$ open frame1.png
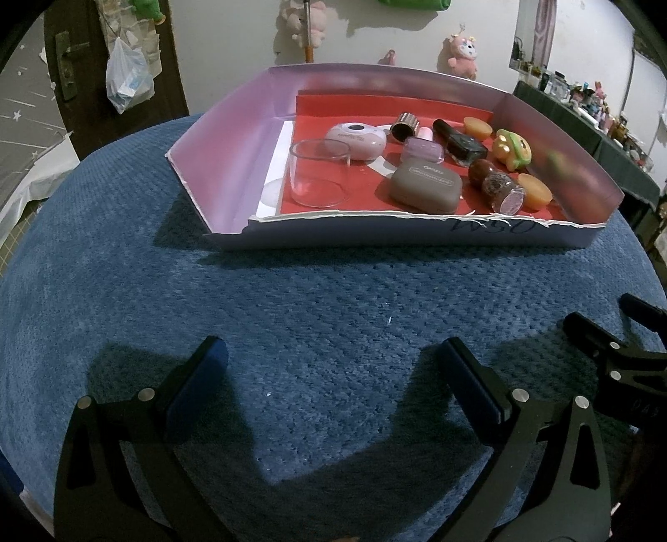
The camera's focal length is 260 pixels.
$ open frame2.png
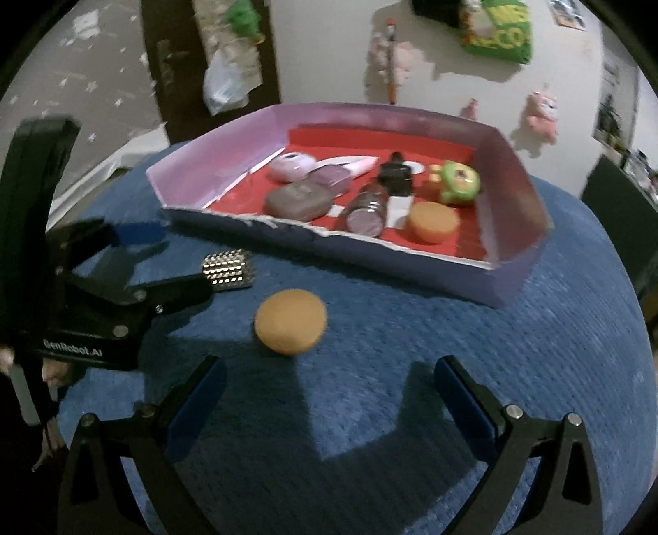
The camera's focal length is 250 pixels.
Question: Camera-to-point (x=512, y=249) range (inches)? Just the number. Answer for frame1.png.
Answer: 5.7

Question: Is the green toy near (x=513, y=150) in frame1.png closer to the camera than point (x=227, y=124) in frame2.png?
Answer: Yes.

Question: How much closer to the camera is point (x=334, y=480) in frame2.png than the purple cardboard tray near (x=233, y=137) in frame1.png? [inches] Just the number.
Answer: 3.1

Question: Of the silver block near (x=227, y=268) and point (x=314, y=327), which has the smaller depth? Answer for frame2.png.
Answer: point (x=314, y=327)

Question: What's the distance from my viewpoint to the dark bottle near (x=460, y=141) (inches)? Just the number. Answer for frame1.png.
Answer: 7.9

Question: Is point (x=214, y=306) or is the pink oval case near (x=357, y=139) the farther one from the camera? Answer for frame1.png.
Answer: pink oval case near (x=357, y=139)

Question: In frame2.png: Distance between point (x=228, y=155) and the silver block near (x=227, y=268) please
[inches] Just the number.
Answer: 8.3

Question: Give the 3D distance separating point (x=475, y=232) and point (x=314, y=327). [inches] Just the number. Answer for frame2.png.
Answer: 6.0

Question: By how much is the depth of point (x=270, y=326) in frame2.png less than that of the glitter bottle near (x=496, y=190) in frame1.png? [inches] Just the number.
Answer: 1.1

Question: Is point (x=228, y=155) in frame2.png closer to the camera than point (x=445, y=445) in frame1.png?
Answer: No.

